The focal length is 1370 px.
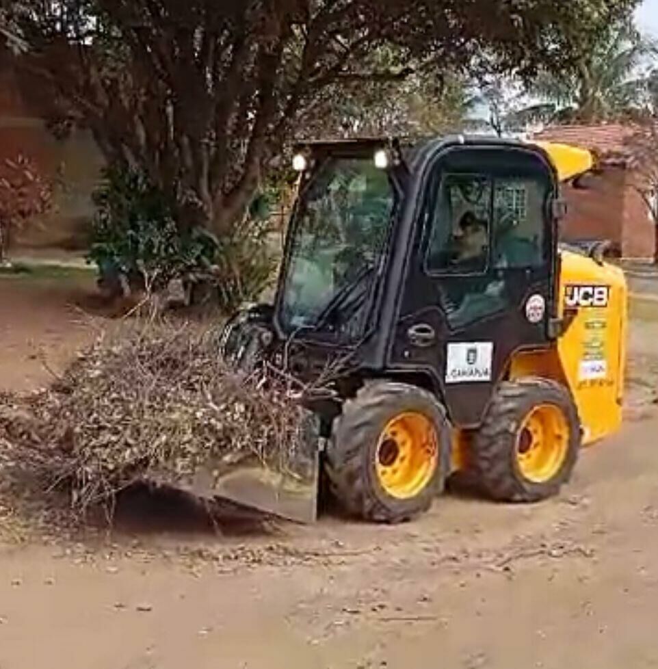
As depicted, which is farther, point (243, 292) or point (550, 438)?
point (243, 292)

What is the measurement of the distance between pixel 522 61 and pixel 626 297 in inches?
269

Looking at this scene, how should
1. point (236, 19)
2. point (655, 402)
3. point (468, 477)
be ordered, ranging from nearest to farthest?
point (468, 477)
point (655, 402)
point (236, 19)

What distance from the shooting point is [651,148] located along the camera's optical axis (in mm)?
31953

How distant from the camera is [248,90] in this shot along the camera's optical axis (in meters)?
16.8

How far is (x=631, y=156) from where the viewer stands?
3253 centimetres

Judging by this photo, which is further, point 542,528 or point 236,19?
point 236,19

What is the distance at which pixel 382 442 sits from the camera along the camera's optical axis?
7582 mm

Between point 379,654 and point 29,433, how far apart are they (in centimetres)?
388

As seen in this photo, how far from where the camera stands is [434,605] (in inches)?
245

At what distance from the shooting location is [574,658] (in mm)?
5582

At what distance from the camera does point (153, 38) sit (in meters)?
16.0

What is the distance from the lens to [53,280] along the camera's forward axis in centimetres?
2031

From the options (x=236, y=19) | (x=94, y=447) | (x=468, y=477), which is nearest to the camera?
(x=94, y=447)

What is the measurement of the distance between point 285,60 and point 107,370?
10.5 m

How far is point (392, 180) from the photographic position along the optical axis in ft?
25.8

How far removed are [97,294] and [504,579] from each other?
39.3 feet

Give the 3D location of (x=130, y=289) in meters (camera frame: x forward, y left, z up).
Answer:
(16.66, 2.42, 0.55)

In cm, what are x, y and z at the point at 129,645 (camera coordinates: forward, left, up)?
(559, 82, -127)

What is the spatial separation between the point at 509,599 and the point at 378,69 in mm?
13171

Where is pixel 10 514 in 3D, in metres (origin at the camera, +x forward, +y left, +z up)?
(7.39, 1.72, -0.98)

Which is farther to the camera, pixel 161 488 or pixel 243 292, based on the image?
pixel 243 292

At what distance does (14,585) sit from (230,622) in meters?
1.12
